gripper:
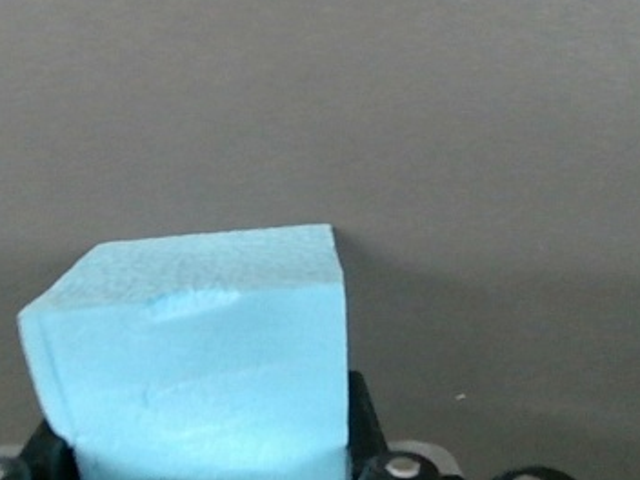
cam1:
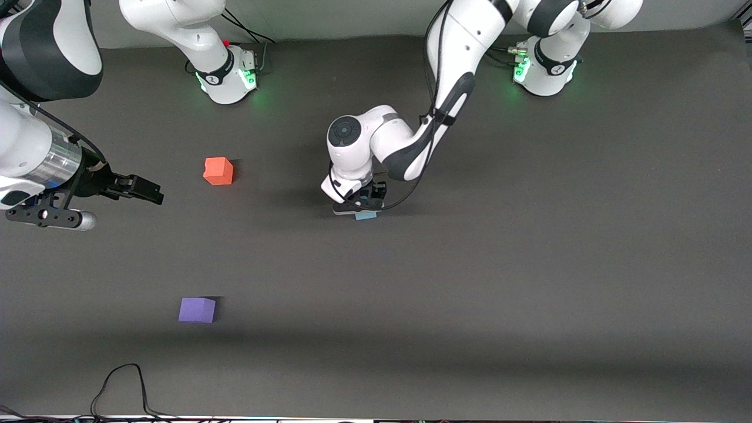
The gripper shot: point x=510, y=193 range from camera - 18cm.
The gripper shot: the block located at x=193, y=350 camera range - 13cm.
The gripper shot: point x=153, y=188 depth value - 18cm.
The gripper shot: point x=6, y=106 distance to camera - 17cm.
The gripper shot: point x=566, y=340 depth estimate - 19cm.
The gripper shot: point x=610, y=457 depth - 20cm.
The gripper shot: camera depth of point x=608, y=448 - 20cm.
